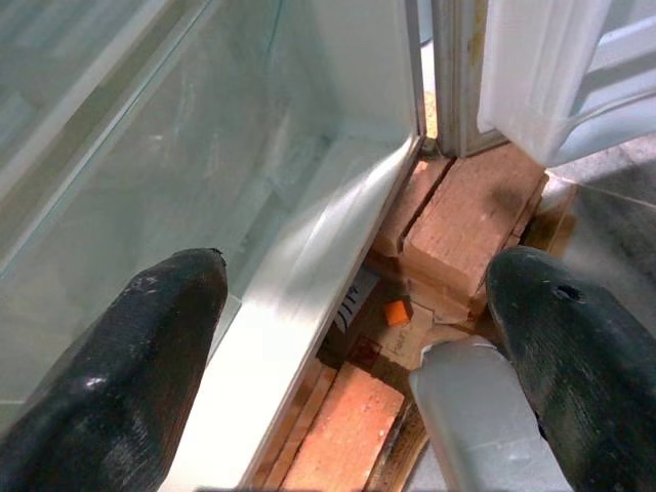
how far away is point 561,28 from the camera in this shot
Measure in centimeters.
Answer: about 25.3 centimeters
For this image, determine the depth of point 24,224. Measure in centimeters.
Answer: about 21.8 centimeters
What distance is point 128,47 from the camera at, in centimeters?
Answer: about 23.7 centimeters
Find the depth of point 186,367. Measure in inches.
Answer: about 2.9 inches
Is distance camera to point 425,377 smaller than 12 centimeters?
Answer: nope
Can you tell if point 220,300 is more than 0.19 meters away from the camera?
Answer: nope
